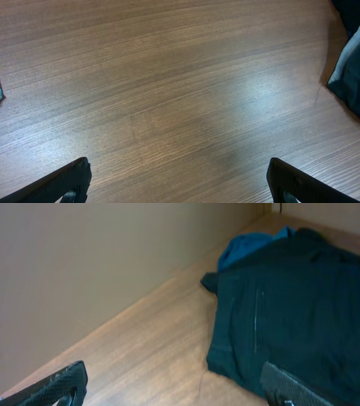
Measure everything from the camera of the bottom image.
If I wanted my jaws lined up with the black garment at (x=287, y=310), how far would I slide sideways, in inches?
7.4 right
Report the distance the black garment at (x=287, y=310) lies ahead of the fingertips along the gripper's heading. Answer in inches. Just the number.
8.4
